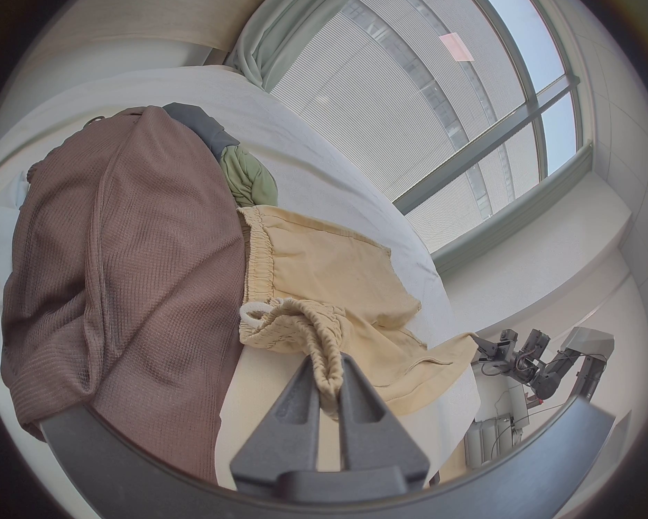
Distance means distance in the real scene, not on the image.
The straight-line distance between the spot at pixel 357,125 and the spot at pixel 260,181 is 112.9 cm.
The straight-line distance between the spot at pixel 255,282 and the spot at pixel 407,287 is 50.8 cm.
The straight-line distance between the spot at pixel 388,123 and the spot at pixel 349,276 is 121.3 cm.
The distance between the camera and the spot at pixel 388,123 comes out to 99.5 cm.
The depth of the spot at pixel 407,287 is 55.1 cm.
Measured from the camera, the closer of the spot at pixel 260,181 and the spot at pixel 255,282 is the spot at pixel 255,282.
